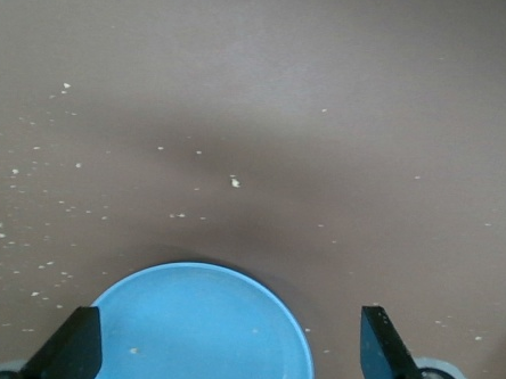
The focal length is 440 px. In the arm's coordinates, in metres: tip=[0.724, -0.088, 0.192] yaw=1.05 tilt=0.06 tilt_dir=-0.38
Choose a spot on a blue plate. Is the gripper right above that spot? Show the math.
Blue plate: pixel (202, 344)
Going straight down, the gripper lands at: (245, 189)
Error right in the picture ≈ -0.039 m
Error up in the picture ≈ -0.129 m
Picture right, in the arm's axes = (cos(yaw), sin(yaw)) = (cos(1.05), sin(1.05)) = (0.498, 0.867)
Picture up, in the arm's axes = (-sin(yaw), cos(yaw)) = (-0.867, 0.498)
Move = error right * picture right + error up * picture up = -0.039 * (0.498, 0.867) + (-0.129) * (-0.867, 0.498) = (0.092, -0.098) m
Goal = tip + move = (0.724, -0.088) + (0.092, -0.098) = (0.816, -0.186) m
Length of the move = sqrt(0.092^2 + (-0.098)^2) = 0.134 m
Lined up (within 0.02 m)? 0.134 >= 0.02, so no
